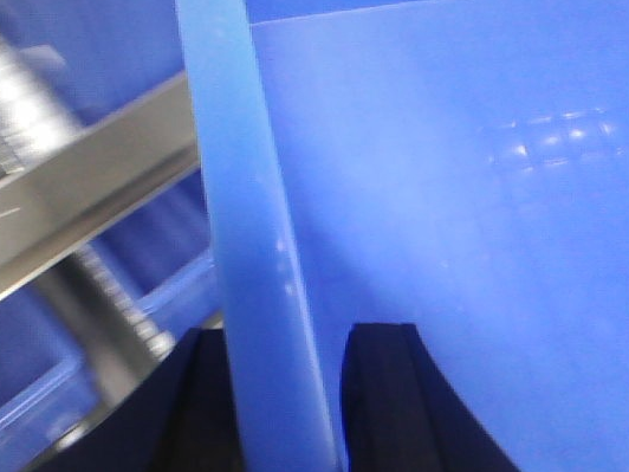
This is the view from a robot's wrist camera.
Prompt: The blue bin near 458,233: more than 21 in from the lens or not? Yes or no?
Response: no

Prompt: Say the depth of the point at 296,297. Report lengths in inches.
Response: About 3.9 in from the camera.

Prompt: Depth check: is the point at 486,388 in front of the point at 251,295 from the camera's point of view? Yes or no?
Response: no

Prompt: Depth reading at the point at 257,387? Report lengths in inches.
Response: Its depth is about 3.5 in.

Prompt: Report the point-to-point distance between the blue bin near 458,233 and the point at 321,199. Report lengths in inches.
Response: roughly 2.6 in

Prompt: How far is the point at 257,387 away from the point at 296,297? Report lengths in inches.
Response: roughly 0.6 in

